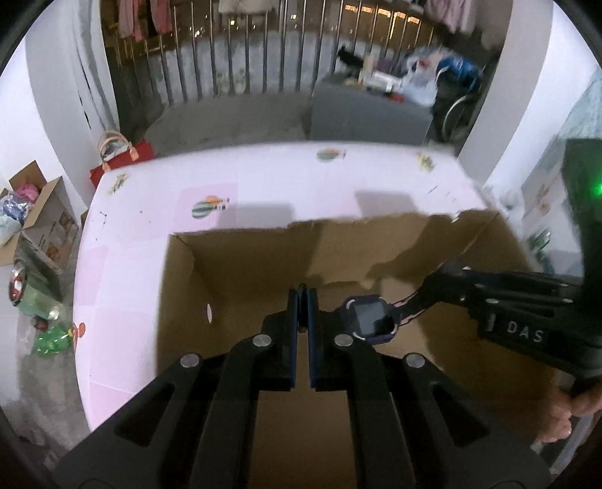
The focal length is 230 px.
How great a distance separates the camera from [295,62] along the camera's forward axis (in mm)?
1596

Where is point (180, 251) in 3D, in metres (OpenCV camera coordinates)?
(-0.085, 0.008, 0.145)

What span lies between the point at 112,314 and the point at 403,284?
361mm

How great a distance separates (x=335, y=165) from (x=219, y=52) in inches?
76.42

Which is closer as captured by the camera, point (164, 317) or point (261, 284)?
point (164, 317)

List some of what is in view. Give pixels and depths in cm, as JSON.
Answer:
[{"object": "pink table", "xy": [263, 181], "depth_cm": 34.3}, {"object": "watch", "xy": [373, 320], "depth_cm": 16.5}, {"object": "open cardboard box", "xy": [241, 256], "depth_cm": 17.3}]

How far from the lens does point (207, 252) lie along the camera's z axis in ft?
0.528

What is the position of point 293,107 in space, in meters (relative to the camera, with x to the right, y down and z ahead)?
(-0.069, -1.030, 1.599)

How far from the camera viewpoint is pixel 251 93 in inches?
69.46

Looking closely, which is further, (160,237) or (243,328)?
(160,237)

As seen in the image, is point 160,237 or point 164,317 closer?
point 164,317

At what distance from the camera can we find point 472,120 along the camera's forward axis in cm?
103.5

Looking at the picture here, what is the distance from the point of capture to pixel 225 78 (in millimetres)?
1600

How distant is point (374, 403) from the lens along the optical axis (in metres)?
0.049

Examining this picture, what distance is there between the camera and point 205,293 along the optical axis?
18.8 centimetres

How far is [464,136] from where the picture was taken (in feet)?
4.038

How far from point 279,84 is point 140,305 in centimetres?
213.6

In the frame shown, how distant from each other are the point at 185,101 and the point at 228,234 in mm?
2255
